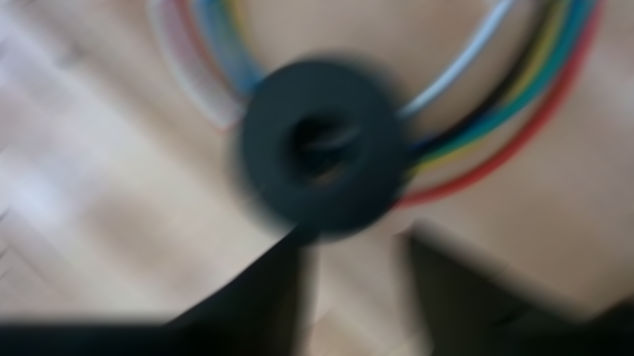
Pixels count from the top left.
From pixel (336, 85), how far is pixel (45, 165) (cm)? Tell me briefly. Around 21.4 centimeters.
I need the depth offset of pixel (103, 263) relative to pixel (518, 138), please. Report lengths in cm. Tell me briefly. Pixel (103, 263) sits 10.4 centimeters further back.
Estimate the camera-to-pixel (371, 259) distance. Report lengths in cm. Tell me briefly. Roughly 19.1 centimeters from the viewpoint.
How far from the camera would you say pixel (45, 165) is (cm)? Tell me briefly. Close to 24.1 centimeters.
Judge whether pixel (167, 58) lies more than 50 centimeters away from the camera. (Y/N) N.
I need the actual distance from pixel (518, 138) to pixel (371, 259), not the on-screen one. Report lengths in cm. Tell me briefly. approx 8.9 centimeters
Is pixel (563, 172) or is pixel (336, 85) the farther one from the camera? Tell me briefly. My answer is pixel (563, 172).
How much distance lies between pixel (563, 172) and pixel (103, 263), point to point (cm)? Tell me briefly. 27.4 centimeters or so.
